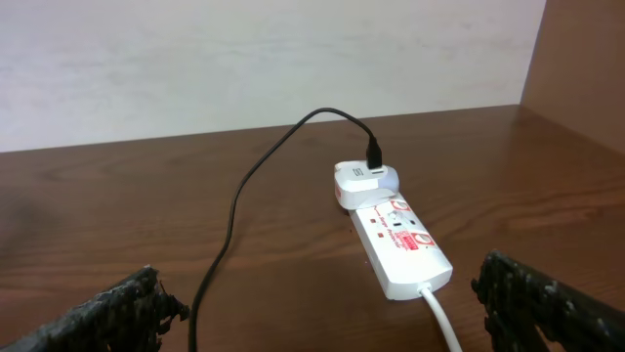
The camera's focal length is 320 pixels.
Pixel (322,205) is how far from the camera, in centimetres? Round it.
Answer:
40
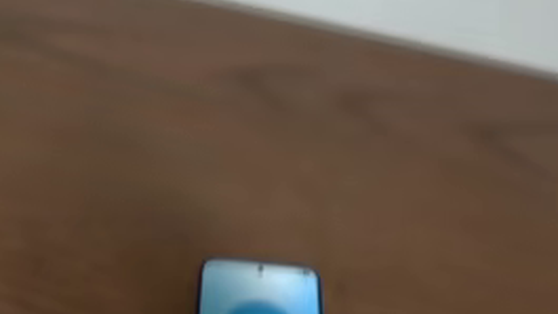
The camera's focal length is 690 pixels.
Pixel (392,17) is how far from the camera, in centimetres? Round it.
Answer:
62
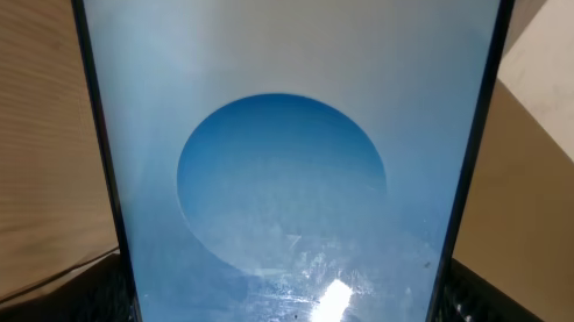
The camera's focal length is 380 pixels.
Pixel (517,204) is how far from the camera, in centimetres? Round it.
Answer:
80
